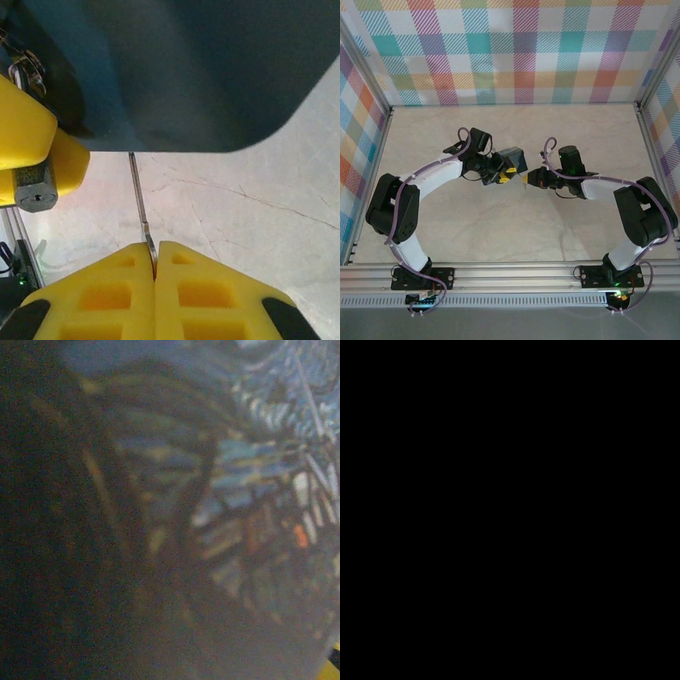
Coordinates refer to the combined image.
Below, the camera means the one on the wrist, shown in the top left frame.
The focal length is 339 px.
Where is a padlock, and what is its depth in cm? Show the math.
Pixel: (35, 185)
Edge pixels: (15, 189), (54, 182)
Size in pixels = √((54 - 15)² + (189 - 182)²) = 40 px
Physical size ≈ 1.2 cm
Distance from the camera = focal length × physical size / size in pixels = 339 × 1.2 / 40 = 10.2 cm
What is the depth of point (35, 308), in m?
0.06
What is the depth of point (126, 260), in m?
0.08
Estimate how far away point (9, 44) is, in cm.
11.3
